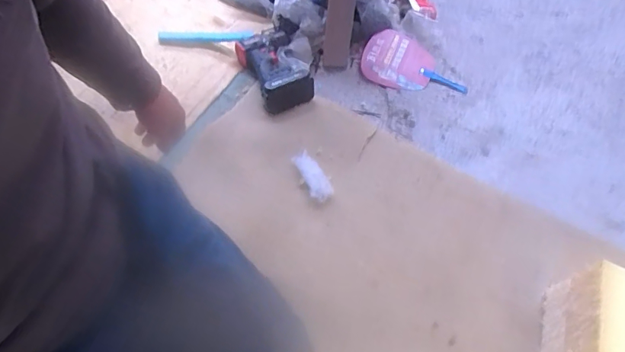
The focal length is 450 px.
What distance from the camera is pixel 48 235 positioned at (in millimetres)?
327

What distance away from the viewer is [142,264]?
0.48 metres

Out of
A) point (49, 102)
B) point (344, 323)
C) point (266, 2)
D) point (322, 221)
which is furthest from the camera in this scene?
point (266, 2)

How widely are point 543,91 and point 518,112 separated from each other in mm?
125

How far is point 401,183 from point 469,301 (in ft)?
0.87

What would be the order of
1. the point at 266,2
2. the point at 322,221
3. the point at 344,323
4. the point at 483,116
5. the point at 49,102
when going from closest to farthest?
the point at 49,102 → the point at 344,323 → the point at 322,221 → the point at 483,116 → the point at 266,2

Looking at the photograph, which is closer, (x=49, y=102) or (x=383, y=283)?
(x=49, y=102)

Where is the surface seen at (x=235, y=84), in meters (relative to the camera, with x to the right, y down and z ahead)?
(-0.179, -0.212, 1.050)

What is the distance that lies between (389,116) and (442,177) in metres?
0.19

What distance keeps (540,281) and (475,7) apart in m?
0.79

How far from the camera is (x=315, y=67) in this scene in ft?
3.65

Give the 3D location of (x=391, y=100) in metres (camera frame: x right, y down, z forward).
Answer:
(0.188, -0.179, 1.070)

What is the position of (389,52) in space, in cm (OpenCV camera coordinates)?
(19.3, -30.7, 112.2)

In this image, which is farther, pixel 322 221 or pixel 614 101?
pixel 614 101

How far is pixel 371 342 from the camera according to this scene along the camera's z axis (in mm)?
790

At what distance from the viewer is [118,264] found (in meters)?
0.46

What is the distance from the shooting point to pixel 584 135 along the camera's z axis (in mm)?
1037

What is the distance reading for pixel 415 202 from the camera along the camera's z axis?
3.031ft

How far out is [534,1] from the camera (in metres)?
1.27

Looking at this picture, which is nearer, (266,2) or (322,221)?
(322,221)

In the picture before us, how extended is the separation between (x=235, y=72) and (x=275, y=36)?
0.13 metres

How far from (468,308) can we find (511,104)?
0.52 meters

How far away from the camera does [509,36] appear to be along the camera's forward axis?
4.092 ft
